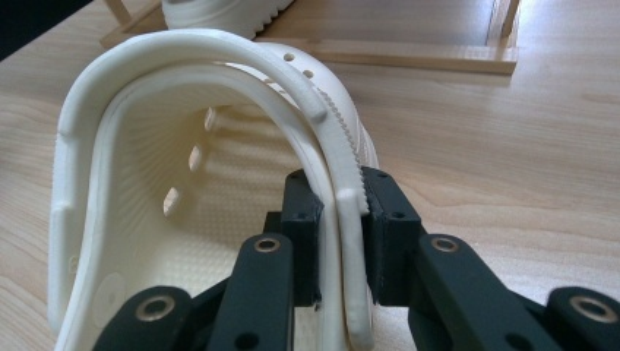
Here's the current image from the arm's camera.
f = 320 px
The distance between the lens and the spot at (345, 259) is 8.2 cm.
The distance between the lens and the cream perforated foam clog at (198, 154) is 18.2 cm.
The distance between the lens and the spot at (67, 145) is 9.5 cm.
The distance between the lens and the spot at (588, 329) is 5.0 cm.
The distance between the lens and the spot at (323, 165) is 8.8 cm.
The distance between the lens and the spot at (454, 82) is 23.8 cm.
